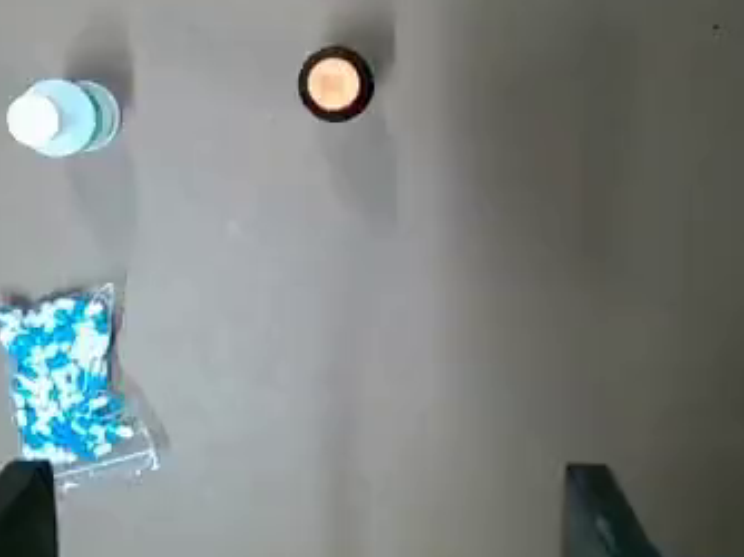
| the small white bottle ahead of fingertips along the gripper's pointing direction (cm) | 34 |
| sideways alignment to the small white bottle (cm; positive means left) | 17 |
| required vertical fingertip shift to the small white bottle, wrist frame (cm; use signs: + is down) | -5 |
